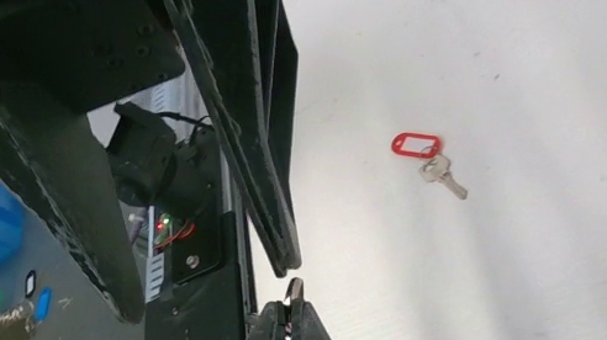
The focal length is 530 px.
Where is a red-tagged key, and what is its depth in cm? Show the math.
Location: (415, 145)
Edge pixels: (391, 142), (440, 148)
Span in pixels = √((440 − 391)² + (148 − 142)²) = 49 px
Actual span ≈ 4.7 cm
Distance = focal length × actual span / span in pixels = 530 × 4.7 / 49 = 50.8 cm
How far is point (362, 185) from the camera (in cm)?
49.5
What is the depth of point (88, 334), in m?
0.64
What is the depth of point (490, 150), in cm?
43.4
